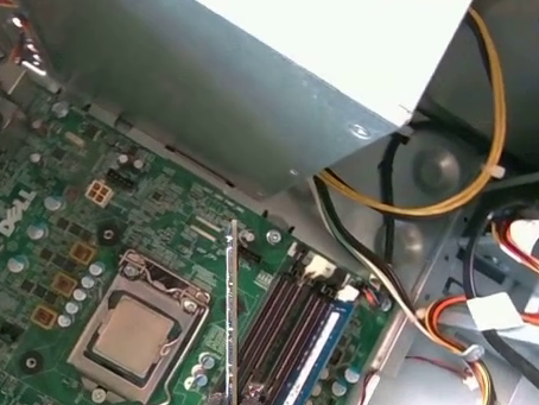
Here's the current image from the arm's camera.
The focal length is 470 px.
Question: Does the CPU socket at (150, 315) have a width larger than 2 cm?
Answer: Yes.

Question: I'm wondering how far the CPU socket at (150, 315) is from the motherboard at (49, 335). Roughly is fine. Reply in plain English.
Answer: Going straight from the motherboard at (49, 335) to the CPU socket at (150, 315) covers 5 cm.

